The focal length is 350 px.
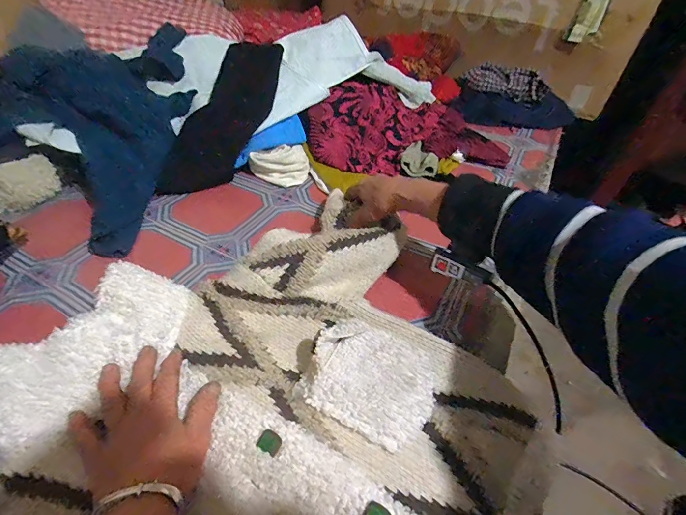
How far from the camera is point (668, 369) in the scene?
0.814 ft

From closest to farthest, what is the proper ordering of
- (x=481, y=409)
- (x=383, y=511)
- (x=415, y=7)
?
(x=383, y=511) → (x=481, y=409) → (x=415, y=7)

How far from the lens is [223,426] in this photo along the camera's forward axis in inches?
12.93

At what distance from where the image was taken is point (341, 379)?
0.366m

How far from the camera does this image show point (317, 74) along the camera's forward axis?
2.377ft

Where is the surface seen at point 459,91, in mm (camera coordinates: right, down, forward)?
(340, -483, 1031)

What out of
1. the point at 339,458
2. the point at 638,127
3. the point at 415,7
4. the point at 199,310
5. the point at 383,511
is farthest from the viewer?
the point at 415,7

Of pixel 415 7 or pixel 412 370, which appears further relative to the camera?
pixel 415 7

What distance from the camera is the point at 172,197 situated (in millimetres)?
611

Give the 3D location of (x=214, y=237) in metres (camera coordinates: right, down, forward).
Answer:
(-0.199, -0.032, 0.551)

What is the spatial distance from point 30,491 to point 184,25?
3.276ft

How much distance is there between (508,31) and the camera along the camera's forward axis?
1020 mm

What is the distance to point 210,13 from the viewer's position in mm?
952

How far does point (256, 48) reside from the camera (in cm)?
70.7

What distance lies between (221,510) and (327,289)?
239mm

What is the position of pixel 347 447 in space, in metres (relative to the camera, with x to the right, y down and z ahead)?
(0.004, 0.172, 0.321)

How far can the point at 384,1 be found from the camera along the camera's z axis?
1.130 metres

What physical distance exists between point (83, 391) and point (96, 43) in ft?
2.902

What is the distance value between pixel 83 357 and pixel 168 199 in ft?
1.069

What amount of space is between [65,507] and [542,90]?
1.214 m

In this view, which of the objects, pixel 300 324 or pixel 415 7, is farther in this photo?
pixel 415 7

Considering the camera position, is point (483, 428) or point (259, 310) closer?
point (483, 428)

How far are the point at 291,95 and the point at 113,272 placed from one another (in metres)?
0.473
